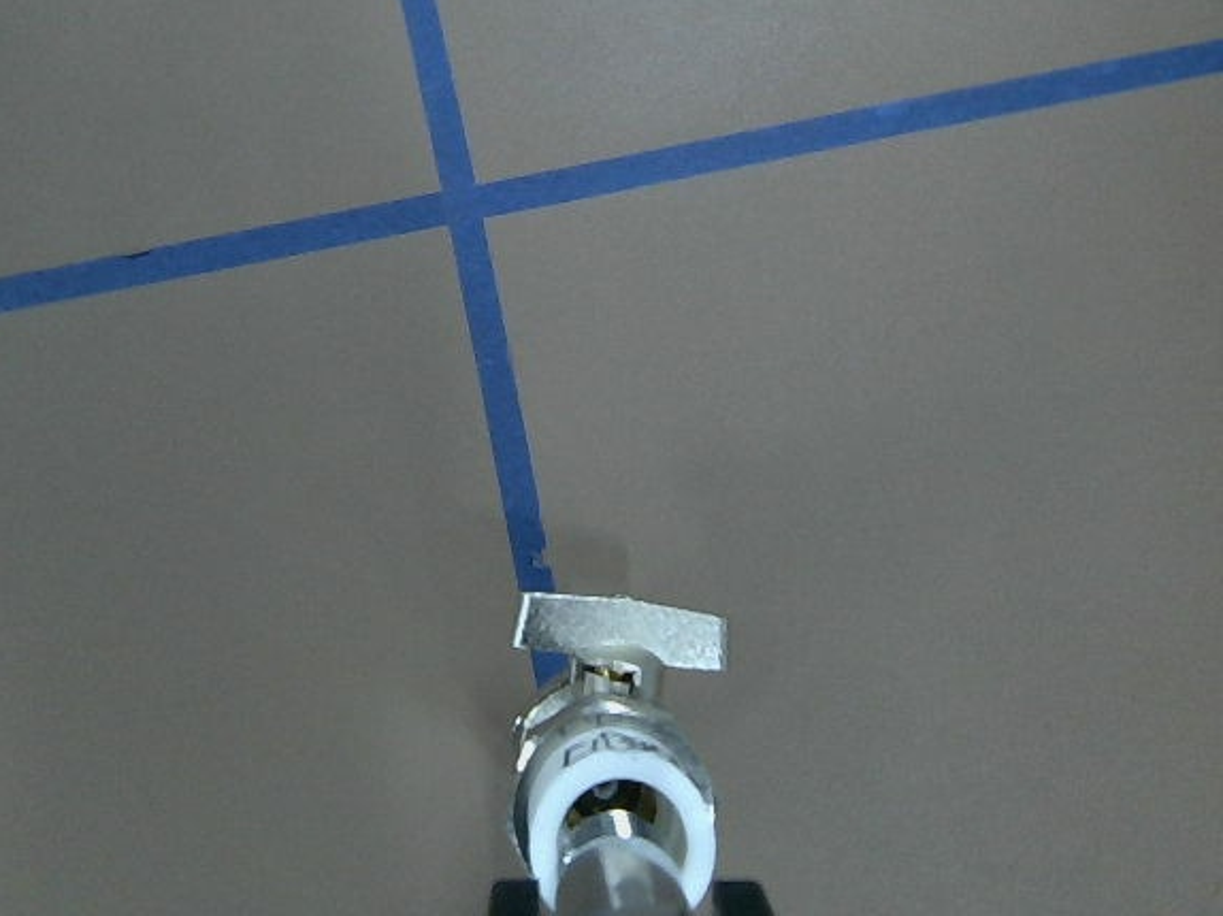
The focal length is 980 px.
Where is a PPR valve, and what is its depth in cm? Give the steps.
Position in the image: (614, 787)
Edges: (519, 749), (698, 758)
Size in the image = sqrt((698 - 519)**2 + (758 - 749)**2) = 179 px
Real size ~ 3.5 cm
Depth = focal length * real size / size in the image = 980 * 3.5 / 179 = 19.2 cm
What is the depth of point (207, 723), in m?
0.267
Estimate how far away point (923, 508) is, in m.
0.272
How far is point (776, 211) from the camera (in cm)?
28.0
